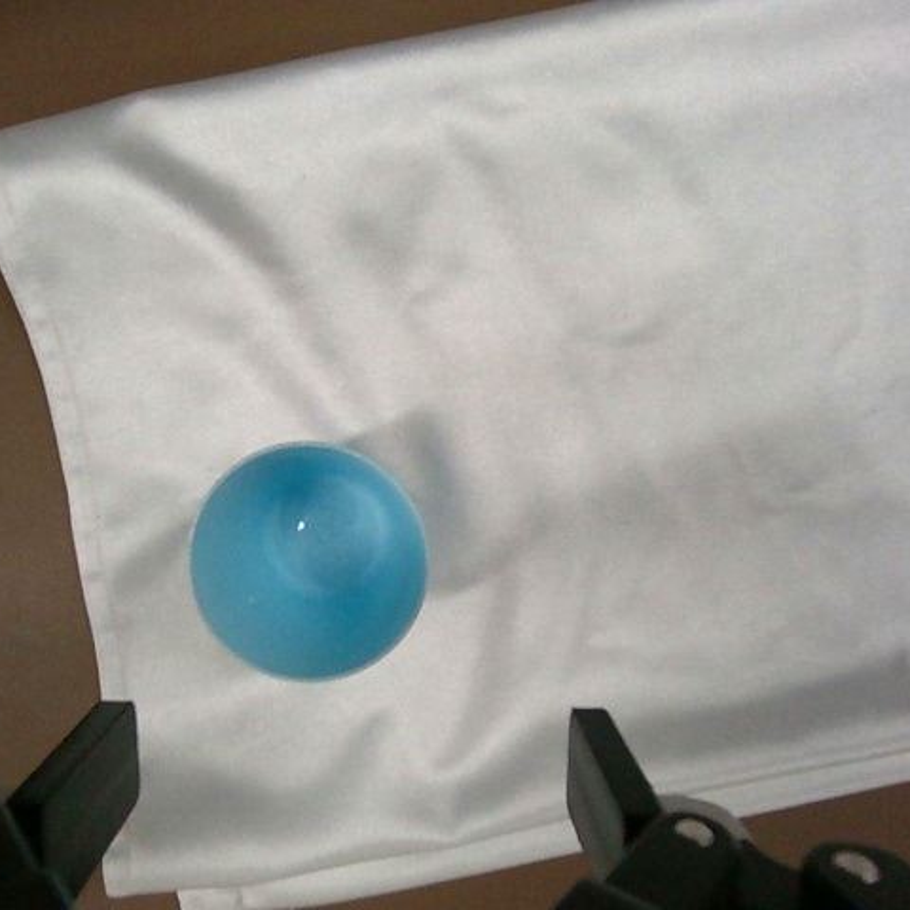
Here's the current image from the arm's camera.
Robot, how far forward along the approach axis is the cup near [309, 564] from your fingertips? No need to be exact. Around 7 cm
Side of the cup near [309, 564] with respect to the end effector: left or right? Left
